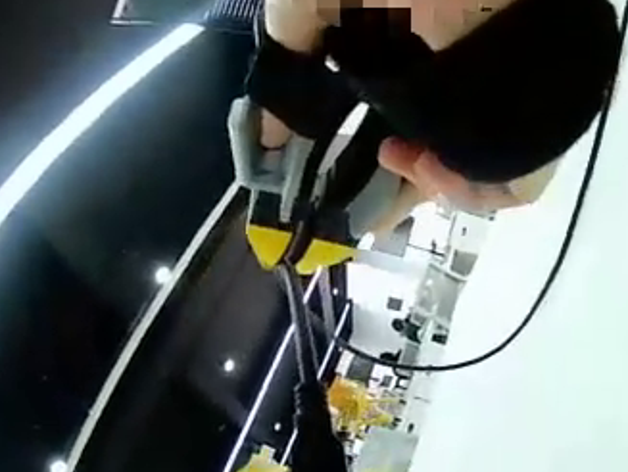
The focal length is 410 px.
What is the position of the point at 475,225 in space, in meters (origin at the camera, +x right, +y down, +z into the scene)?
(1.262, -0.101, 3.009)

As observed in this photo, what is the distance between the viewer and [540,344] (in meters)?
0.331

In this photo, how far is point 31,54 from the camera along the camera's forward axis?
5.385ft

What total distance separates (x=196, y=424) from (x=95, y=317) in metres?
2.199

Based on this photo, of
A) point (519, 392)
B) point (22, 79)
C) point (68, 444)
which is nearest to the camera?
point (519, 392)

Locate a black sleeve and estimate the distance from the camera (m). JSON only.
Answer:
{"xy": [496, 93], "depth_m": 0.089}

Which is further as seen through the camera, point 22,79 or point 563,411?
point 22,79

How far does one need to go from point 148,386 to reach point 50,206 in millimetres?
1939

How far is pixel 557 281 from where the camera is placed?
0.336 meters

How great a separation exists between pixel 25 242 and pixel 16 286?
0.273m

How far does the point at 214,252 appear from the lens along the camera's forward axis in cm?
385.2

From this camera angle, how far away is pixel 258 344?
5240 mm

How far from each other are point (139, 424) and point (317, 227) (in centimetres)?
382.2

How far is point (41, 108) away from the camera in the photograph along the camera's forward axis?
1824mm

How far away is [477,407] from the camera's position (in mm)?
488

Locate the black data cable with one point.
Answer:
(310,380)

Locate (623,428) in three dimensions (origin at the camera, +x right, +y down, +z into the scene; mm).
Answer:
(163, 96, 148)

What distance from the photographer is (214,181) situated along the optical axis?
3.668 m

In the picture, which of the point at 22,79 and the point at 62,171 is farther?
the point at 62,171
